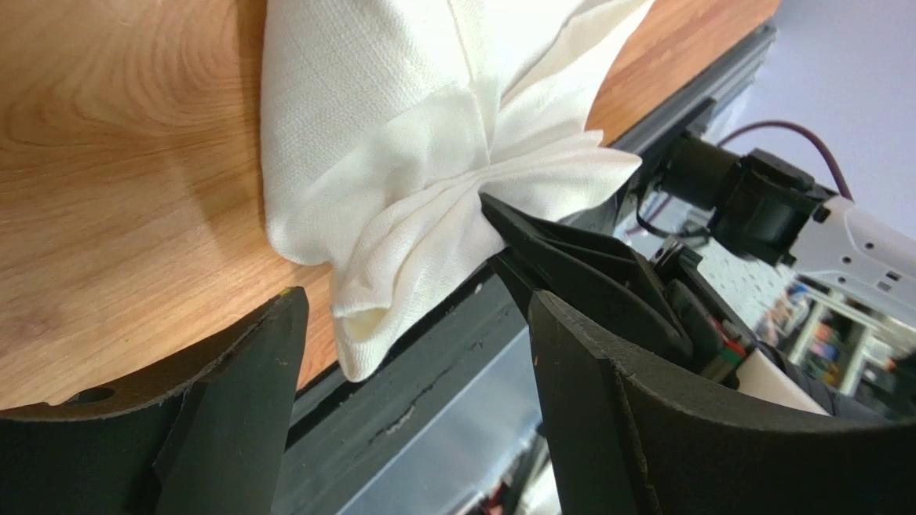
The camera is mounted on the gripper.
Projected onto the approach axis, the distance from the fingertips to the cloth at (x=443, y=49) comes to 7 cm.
